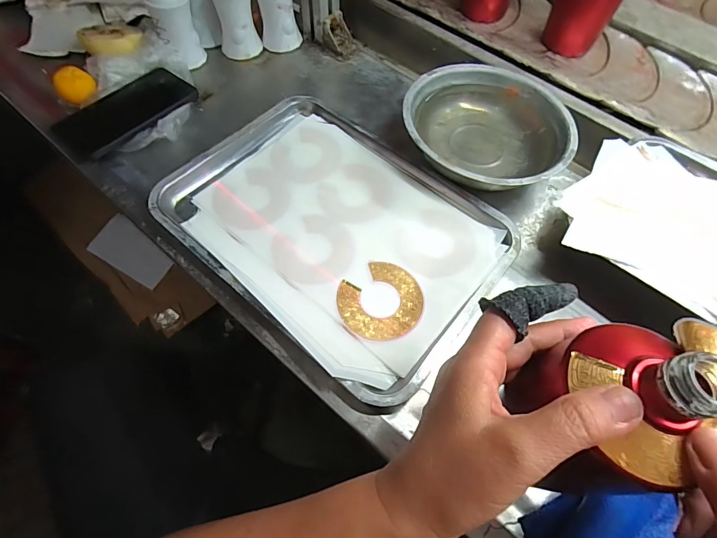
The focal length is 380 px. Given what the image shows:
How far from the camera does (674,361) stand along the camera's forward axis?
16.6 centimetres

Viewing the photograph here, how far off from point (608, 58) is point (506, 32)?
154 mm

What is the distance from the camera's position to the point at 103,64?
493mm

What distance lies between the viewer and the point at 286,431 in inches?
37.48

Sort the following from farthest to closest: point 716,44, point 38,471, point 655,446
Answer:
point 38,471 > point 716,44 > point 655,446

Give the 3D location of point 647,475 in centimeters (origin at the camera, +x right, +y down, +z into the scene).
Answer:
(12.7, 9.1, 16.8)

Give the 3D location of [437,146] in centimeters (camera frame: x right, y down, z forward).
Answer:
(9.8, -15.2, 47.6)

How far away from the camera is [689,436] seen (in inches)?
6.61

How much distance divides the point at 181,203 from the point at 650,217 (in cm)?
50.1

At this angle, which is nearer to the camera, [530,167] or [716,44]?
[530,167]

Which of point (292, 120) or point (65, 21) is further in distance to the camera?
point (65, 21)

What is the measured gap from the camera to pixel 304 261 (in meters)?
0.395

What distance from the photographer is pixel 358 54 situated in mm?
588

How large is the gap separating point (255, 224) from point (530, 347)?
0.301 metres

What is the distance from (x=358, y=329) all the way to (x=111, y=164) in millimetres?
352

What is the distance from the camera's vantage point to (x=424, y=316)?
373 millimetres

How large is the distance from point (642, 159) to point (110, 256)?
110.3cm

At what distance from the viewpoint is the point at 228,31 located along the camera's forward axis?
55.3 cm

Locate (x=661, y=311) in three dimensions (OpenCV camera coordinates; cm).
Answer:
(27.5, 3.8, 34.7)

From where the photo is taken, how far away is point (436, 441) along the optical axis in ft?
0.612

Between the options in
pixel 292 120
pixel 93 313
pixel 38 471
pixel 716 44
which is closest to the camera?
pixel 292 120

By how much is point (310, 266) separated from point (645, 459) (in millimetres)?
298

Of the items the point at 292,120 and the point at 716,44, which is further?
the point at 716,44
